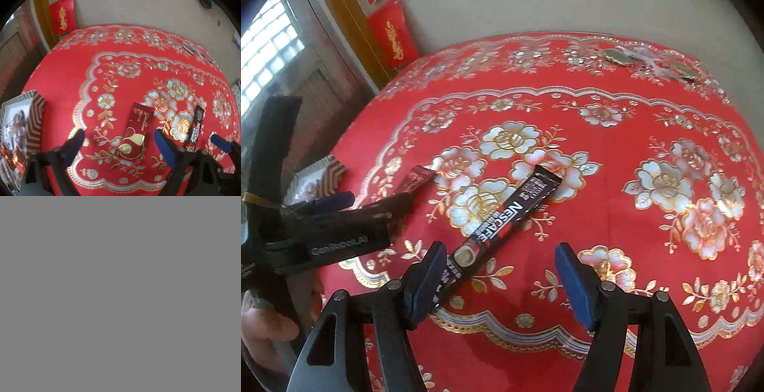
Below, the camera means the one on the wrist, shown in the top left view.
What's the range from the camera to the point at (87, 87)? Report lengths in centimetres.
about 15.8 centimetres
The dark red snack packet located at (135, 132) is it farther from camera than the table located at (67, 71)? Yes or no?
no
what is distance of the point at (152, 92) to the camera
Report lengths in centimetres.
about 15.4 centimetres
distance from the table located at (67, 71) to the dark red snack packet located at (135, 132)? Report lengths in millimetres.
about 192 millimetres
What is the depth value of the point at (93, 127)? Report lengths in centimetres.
about 12.7 centimetres
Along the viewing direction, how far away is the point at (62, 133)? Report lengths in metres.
about 0.121 metres
